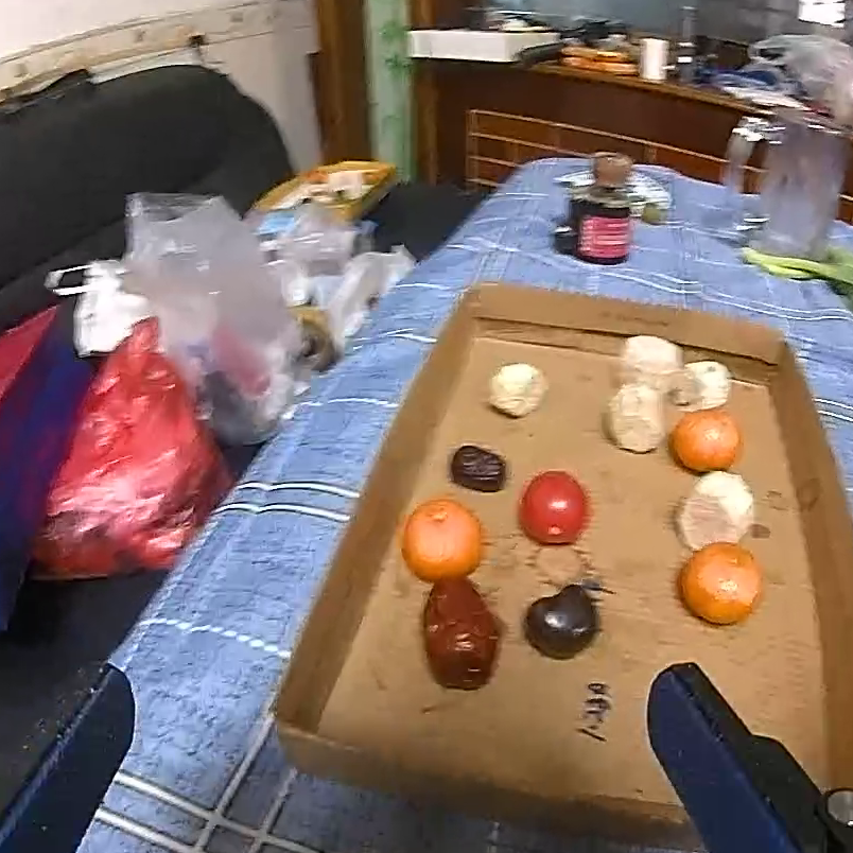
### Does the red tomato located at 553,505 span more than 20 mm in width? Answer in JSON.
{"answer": true}

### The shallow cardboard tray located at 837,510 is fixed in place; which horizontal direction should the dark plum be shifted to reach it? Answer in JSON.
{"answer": "right"}

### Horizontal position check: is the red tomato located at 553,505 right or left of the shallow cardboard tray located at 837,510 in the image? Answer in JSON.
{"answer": "left"}

